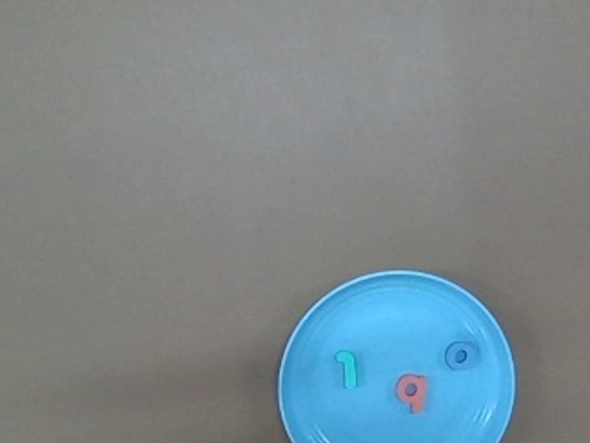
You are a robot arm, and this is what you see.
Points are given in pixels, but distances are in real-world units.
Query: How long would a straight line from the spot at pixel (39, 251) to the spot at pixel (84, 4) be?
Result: Going straight from the spot at pixel (39, 251) to the spot at pixel (84, 4) covers 204 mm.
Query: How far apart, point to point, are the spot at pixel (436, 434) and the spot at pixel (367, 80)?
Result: distance from the spot at pixel (436, 434) to the spot at pixel (367, 80) is roughly 306 mm
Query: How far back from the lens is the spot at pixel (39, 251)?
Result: The distance from the camera to the spot at pixel (39, 251) is 598 mm.
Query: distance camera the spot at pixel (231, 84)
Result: From the viewpoint of this photo, the spot at pixel (231, 84) is 589 mm away.
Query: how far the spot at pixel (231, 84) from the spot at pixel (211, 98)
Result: The distance from the spot at pixel (231, 84) to the spot at pixel (211, 98) is 20 mm.
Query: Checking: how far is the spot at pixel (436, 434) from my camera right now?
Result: The spot at pixel (436, 434) appears at a camera distance of 591 mm.
